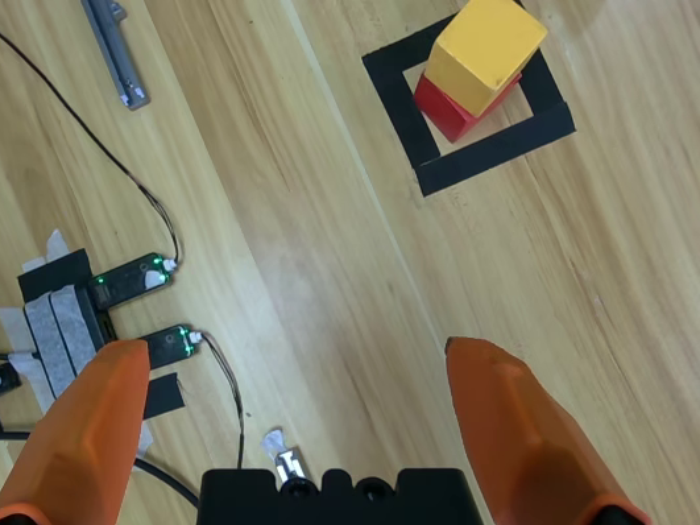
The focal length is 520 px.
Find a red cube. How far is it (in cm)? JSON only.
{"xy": [443, 111], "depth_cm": 31.3}
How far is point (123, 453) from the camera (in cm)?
11.7
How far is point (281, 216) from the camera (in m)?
0.351
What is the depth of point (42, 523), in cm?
8.6
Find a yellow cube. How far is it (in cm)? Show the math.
Position in the image: (481, 52)
Endpoints: (449, 23), (515, 76)
Span in pixels = sqrt((515 - 449)^2 + (76 - 23)^2) = 85 px
Real span ≈ 4.2 cm
Distance = focal length * real span / span in pixels = 520 * 4.2 / 85 = 25.7 cm
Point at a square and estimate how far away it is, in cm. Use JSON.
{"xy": [551, 124], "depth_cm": 32.8}
